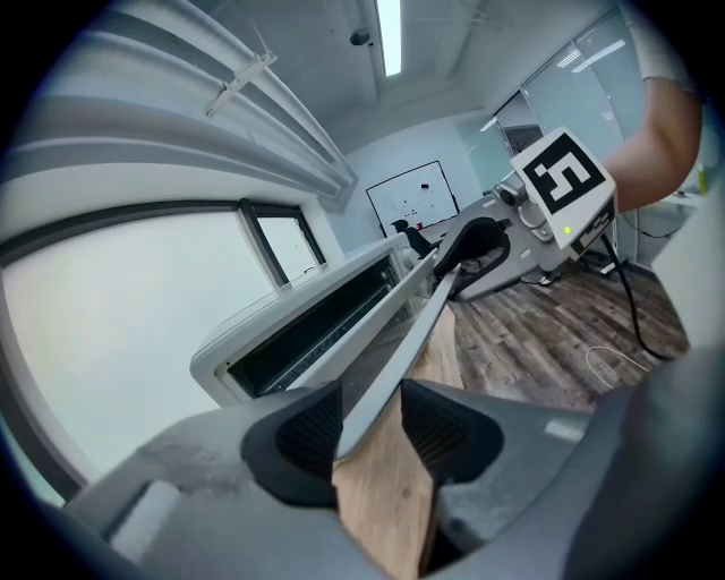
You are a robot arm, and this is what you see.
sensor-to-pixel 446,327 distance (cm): 43.1
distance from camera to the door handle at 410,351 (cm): 11.7
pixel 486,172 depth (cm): 198.5
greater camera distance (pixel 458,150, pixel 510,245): pixel 458,150
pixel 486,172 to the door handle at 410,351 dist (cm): 325.8
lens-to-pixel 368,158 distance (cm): 227.2
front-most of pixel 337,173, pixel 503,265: pixel 503,265
